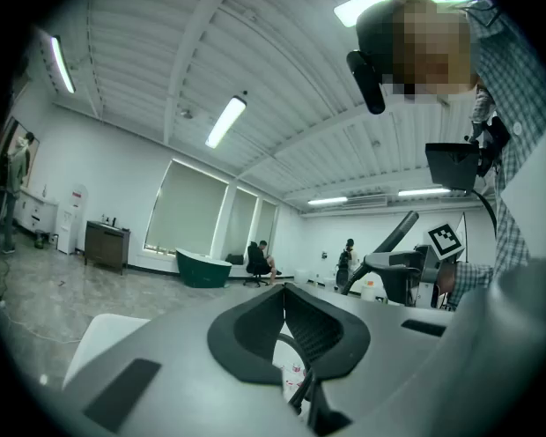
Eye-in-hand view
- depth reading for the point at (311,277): 4.7 meters.
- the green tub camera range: 2.5 meters.
